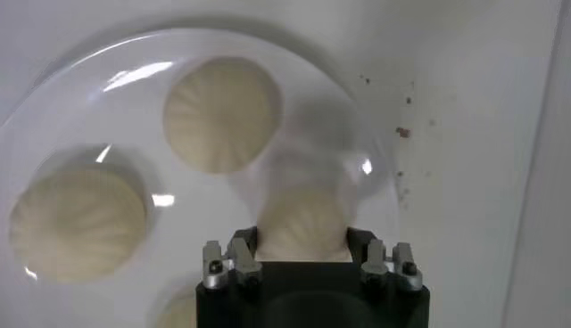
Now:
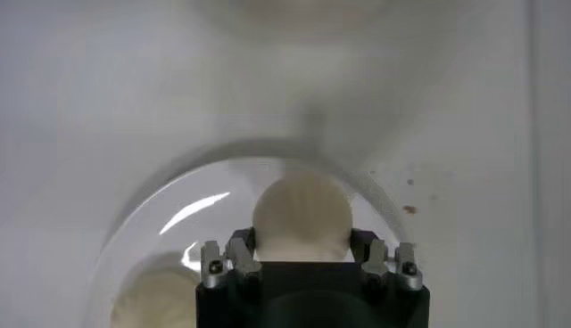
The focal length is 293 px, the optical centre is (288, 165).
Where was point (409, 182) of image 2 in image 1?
[408, 100]
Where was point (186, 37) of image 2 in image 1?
out of view
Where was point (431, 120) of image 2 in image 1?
[446, 30]
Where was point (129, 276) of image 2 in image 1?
[39, 166]
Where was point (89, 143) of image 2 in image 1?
out of view
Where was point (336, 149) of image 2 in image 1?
[330, 43]
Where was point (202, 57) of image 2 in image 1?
out of view
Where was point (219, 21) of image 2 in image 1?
out of view
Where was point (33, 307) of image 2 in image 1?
out of view
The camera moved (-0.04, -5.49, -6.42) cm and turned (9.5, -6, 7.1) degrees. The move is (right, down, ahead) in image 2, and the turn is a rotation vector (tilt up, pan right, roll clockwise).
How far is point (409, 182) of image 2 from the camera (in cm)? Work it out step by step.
In image 1: (408, 100)
Lens distortion: small
Without the rotation = (408, 100) rotated by (-9.5, 6, -7.1) degrees = (435, 131)
Parallax in y = 131 - 182 = -51 px
Pixels from centre = 131 - 165 = -34 px
Depth = (focal length × move down - pixels from centre × move ahead) / parallax = (293 × (-5.49) - (-34) × (-6.42)) / (-51) = (-1608.57 - 218.28) / (-51) = -1826.85 / (-51) = 35.8 cm
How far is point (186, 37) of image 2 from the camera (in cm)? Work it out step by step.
In image 1: out of view, so can't triangulate
Estimated depth ≈ 34.0 cm
